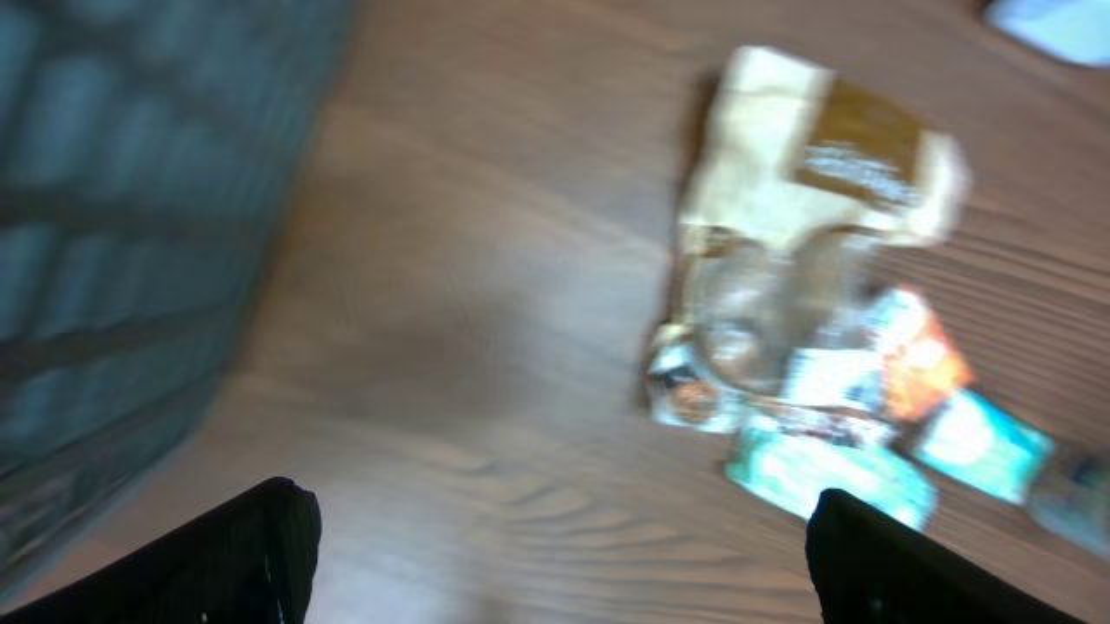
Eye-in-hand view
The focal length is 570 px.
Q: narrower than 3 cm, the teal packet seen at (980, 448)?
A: Nope.
